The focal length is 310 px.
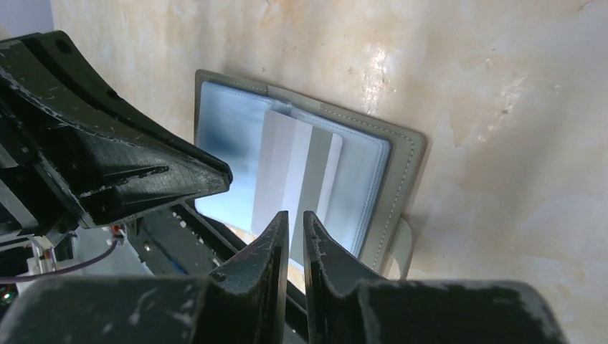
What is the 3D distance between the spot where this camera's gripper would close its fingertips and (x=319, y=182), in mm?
28

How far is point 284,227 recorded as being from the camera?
0.121 m

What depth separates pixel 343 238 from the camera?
17.0cm

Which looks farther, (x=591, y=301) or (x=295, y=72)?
(x=295, y=72)

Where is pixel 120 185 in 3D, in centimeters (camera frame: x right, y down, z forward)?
(-10.8, 0.6, 18.0)

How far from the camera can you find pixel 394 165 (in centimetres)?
14.9

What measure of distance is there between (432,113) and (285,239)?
0.269 ft

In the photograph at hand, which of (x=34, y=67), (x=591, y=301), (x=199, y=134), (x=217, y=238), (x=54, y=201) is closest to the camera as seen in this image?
(x=591, y=301)

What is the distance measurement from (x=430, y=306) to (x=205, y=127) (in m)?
0.204

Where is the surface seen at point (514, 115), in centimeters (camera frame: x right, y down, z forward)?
(7.8, -2.2, 11.3)

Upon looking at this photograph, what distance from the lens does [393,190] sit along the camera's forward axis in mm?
152

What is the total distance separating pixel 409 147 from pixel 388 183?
21 mm

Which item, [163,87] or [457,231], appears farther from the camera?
[163,87]

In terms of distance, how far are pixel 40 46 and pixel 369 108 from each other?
0.166 metres

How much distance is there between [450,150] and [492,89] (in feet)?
0.092

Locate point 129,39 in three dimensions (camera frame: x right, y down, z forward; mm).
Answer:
(-185, -143, 324)

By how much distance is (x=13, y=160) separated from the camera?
0.142 metres

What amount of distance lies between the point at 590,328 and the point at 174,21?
31.8cm

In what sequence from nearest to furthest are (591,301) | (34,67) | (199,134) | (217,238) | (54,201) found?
(591,301) < (34,67) < (54,201) < (199,134) < (217,238)

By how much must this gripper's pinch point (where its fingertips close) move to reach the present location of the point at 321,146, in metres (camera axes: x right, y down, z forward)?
(0.013, -0.035, 0.015)

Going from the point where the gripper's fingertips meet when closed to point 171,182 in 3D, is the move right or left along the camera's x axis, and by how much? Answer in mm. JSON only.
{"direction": "left", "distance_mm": 73}

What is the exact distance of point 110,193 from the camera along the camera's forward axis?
18.2cm

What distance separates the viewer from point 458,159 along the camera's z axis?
0.129 m

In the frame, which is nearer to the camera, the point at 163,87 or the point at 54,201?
the point at 54,201

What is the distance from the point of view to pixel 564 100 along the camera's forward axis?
0.103m

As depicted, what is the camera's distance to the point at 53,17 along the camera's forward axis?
511mm

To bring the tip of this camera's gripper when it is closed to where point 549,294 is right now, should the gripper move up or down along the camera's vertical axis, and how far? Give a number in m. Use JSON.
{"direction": "down", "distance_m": 0.025}
